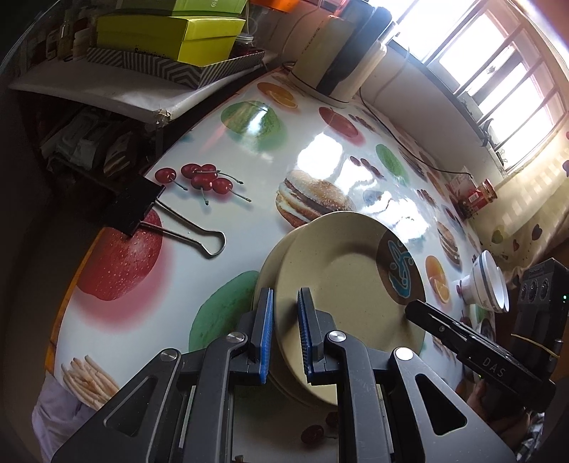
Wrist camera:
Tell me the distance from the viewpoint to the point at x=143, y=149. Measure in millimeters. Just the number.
413
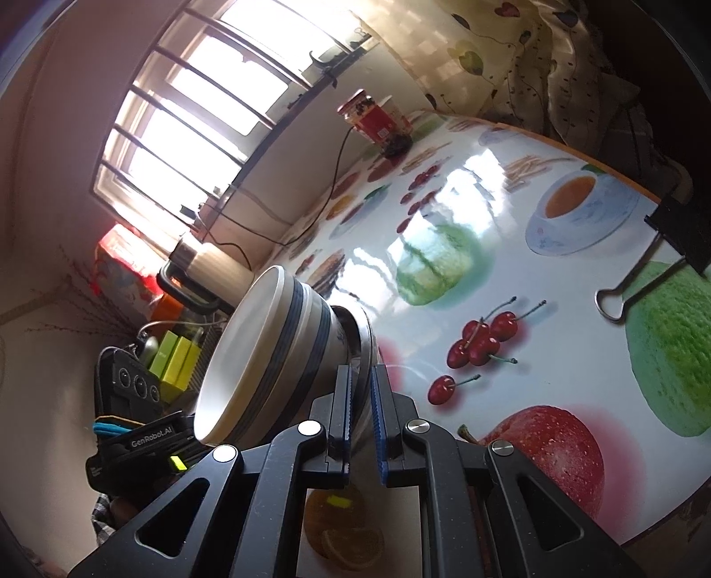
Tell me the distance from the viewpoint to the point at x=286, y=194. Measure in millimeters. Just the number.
696
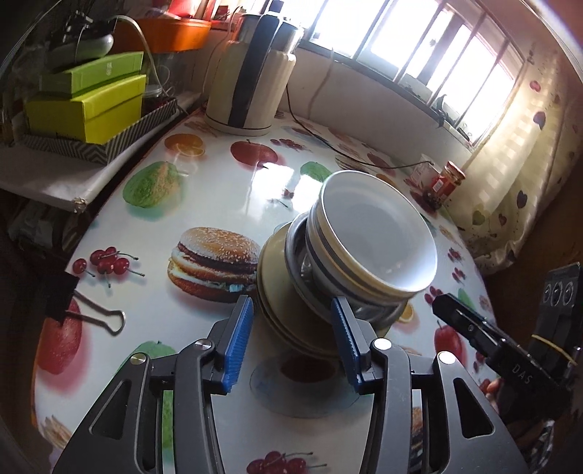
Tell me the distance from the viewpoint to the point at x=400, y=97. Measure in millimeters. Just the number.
492
